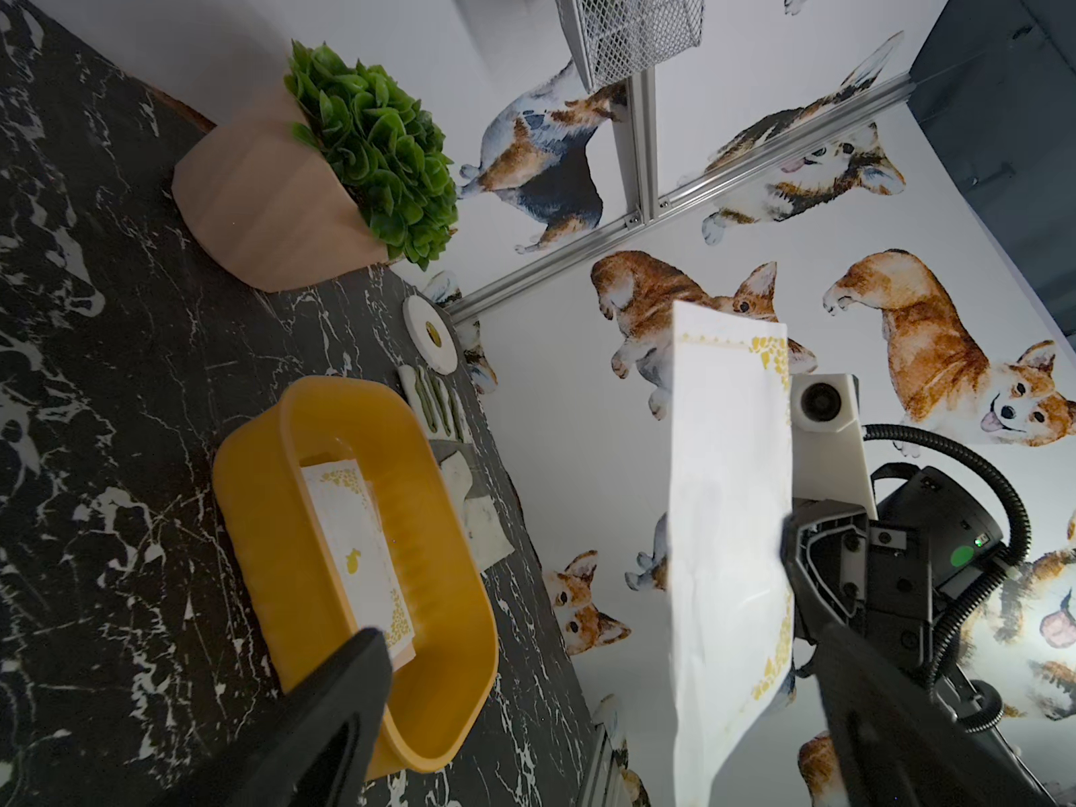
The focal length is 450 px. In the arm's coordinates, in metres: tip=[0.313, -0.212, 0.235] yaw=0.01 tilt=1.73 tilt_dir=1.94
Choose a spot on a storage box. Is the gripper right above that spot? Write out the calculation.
Storage box: at (309, 432)
Going straight down, the gripper lands: left of the picture
Error right in the picture: about -0.099 m, ignoring height (the point only appears right of the landing spot because of the viewpoint)
Error up in the picture: about 0.245 m
Picture right, in the arm's axes = (cos(yaw), sin(yaw)) = (cos(0.01), sin(0.01)) = (1.000, 0.010)
Picture up, in the arm's axes = (-sin(yaw), cos(yaw)) = (-0.010, 1.000)
Move = error right * picture right + error up * picture up = -0.099 * (1.000, 0.010) + 0.245 * (-0.010, 1.000) = (-0.101, 0.244) m
Target = tip + move = (0.313, -0.212) + (-0.101, 0.244) = (0.212, 0.032) m
Distance to move = sqrt((-0.101)^2 + 0.244^2) = 0.264 m
Lined up (within 0.02 m)? 0.264 >= 0.02, so no
